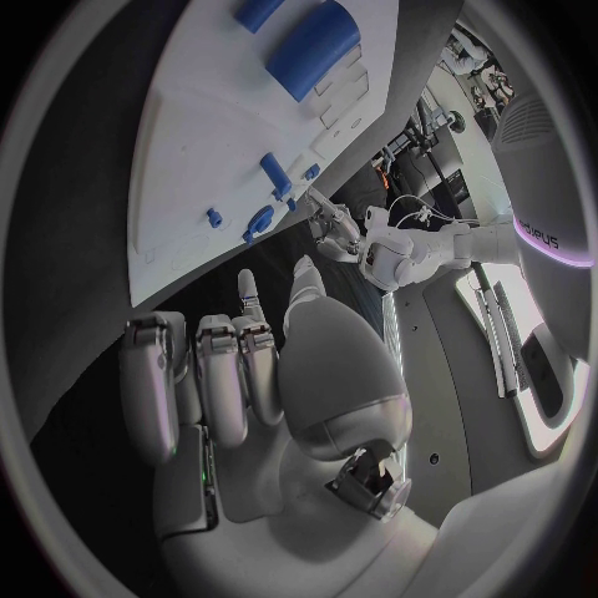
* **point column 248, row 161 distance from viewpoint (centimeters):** 13.5
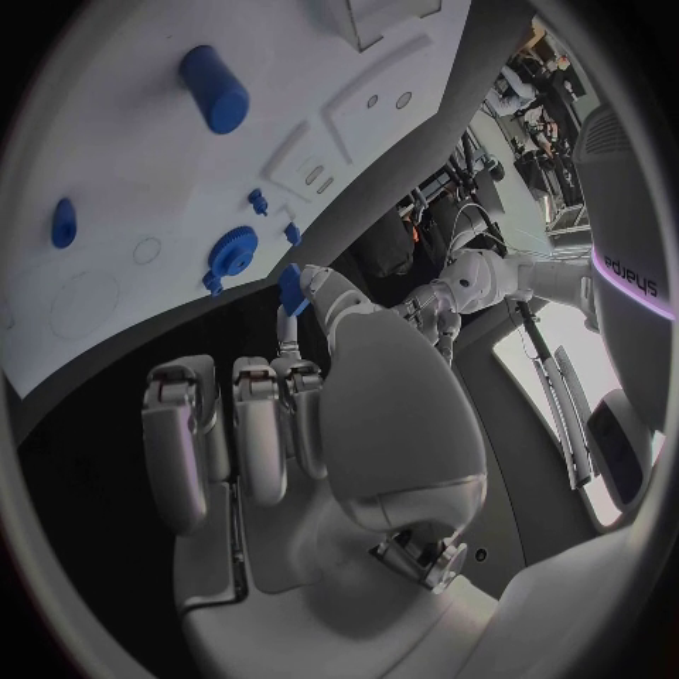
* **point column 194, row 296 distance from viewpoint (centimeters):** 19.8
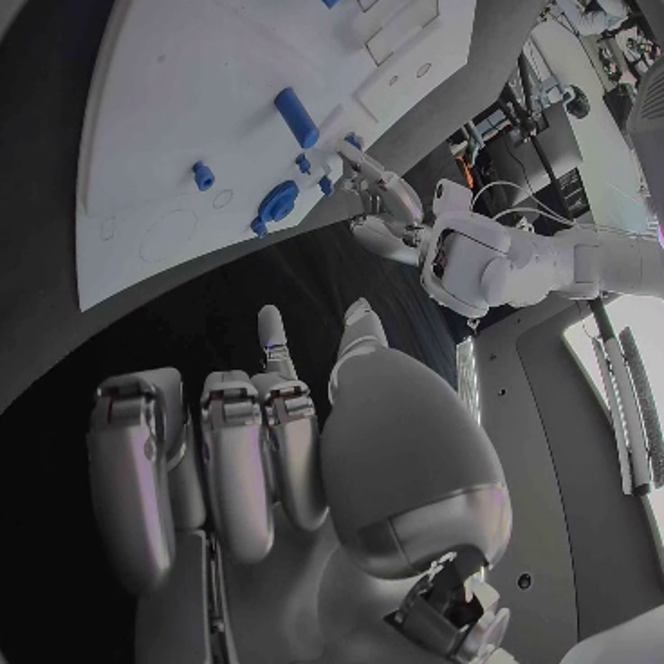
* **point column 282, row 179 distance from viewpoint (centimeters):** 27.9
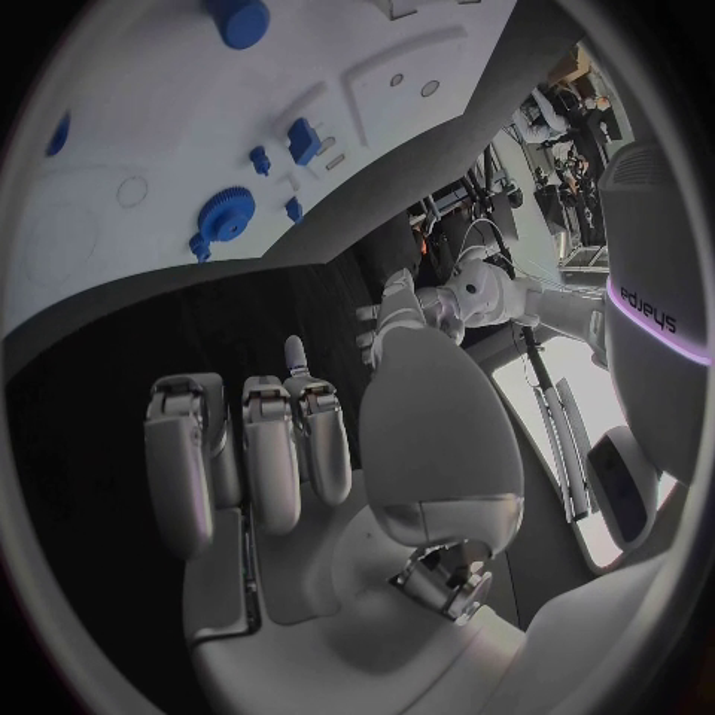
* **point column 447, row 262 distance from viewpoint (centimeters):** 209.8
